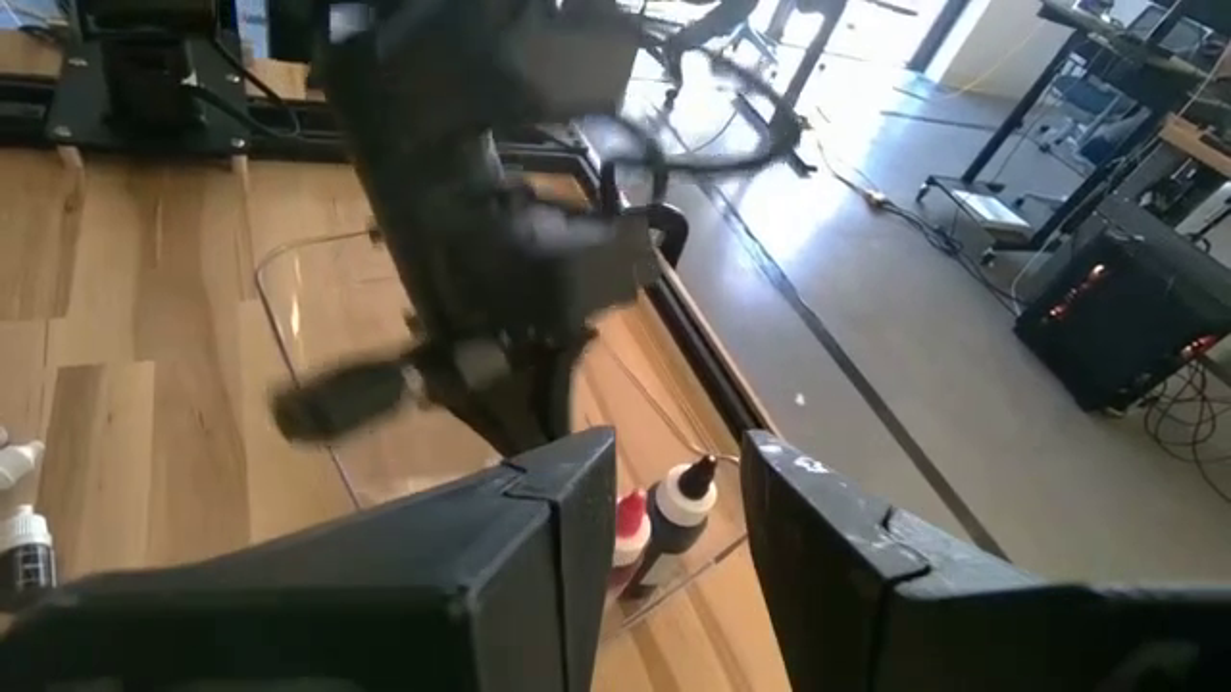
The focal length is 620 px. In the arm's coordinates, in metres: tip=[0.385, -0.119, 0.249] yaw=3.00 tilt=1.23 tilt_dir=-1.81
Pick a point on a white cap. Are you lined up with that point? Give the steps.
White cap: at (24, 529)
Where the gripper would land, going straight down: below the image
Gap right in the image: about -0.228 m
Gap up in the image: about 0.082 m
Image right, in the arm's axes = (cos(yaw), sin(yaw)) = (cos(3.00), sin(3.00)) = (-0.990, 0.141)
Image up, in the arm's axes = (-sin(yaw), cos(yaw)) = (-0.141, -0.990)
Move = gap right * image right + gap up * image up = -0.228 * (-0.990, 0.141) + 0.082 * (-0.141, -0.990) = (0.214, -0.113) m
Goal = tip + move = (0.385, -0.119) + (0.214, -0.113) = (0.599, -0.232) m
Length of the move = sqrt(0.214^2 + (-0.113)^2) = 0.242 m
Lined up (within 0.02 m)? 0.242 >= 0.02, so no
